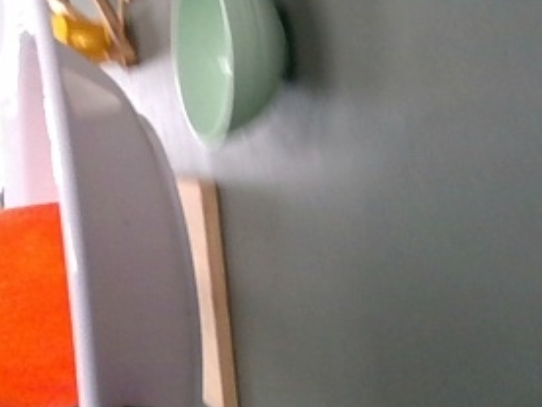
Which is at less depth: the spot at pixel x=313, y=93 or the spot at pixel x=189, y=352?
The spot at pixel x=189, y=352.

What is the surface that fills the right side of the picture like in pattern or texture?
It is a plain grey-green surface without any distinct pattern.

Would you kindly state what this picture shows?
It shows a pale green bowl, a large whitish container, something bright orange and some light wooden pieces against a plain grey-green surface.

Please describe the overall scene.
The picture appears turned on its side and shows a plain grey-green surface with several objects along its left and upper parts. A pale green bowl is near the top, and a large whitish container with something bright orange inside it or beside it is on the left. A strip of light wood lies next to the container, and a small yellow object sits by some wooden pieces in the top left corner.

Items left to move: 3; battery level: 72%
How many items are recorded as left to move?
3 items

If you measured from the camera, would the spot at pixel x=466, y=172 or the spot at pixel x=140, y=63 be closer?
The spot at pixel x=466, y=172.

What depth would a depth sensor at the camera report for the point seen at x=12, y=311? Give it in cm.
18.2 cm.

